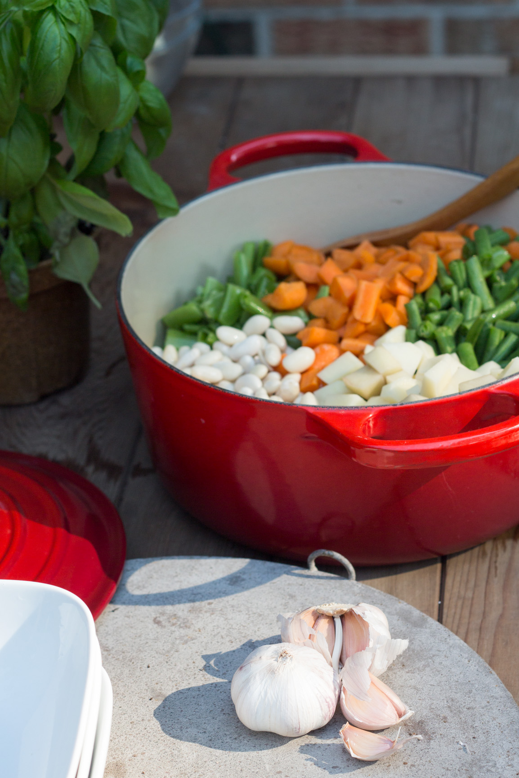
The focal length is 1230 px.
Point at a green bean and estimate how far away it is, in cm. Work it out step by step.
Pixel: (478, 282)
Endpoints: (468, 259), (489, 309)
Span in pixels = sqrt((489 - 468)**2 + (309 - 259)**2) = 54 px
True span ~ 3.0 cm
Depth = focal length * true span / span in pixels = 1230 * 3.0 / 54 = 68.3 cm
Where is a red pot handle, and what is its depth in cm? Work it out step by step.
Pixel: (288, 147)
Endpoints: (211, 164), (366, 141)
Span in pixels = sqrt((366 - 211)**2 + (164 - 141)**2) = 157 px
True span ~ 9.4 cm
Depth = focal length * true span / span in pixels = 1230 * 9.4 / 157 = 73.6 cm
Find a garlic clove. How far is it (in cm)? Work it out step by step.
Pixel: (370, 743)
Endpoints: (342, 740), (421, 739)
Span in pixels = sqrt((421 - 342)**2 + (740 - 739)**2) = 79 px
True span ~ 3.3 cm
Depth = focal length * true span / span in pixels = 1230 * 3.3 / 79 = 51.4 cm
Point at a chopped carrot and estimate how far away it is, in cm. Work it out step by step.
Pixel: (318, 366)
Endpoints: (302, 391), (332, 344)
Span in pixels = sqrt((332 - 302)**2 + (391 - 344)**2) = 56 px
True span ~ 3.0 cm
Depth = focal length * true span / span in pixels = 1230 * 3.0 / 56 = 65.9 cm
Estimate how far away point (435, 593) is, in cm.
61.2
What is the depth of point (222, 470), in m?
0.60
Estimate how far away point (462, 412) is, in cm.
55.8
